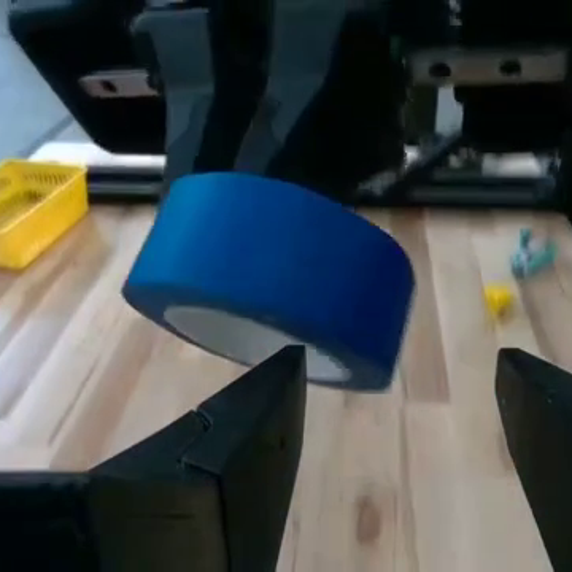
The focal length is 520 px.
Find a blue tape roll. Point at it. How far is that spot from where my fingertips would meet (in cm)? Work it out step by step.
Where the fingertips would meet: at (405, 381), depth ≈ 11.0 cm
Blue tape roll: at (272, 280), depth ≈ 9.3 cm
Ahead = object depth − fingertip depth = 9.3 − 11.0 = -1.7 cm
Right of the fingertips ≈ -2.5 cm
Down from the fingertips ≈ -2.1 cm
Straight-line distance = √(ahead² + right² + down²) = √((-1.7)² + (-2.5)² + (-2.1)²) = 3.7 cm
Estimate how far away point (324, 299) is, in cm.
9.5
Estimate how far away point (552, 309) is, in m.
0.523
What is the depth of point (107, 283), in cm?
54.6
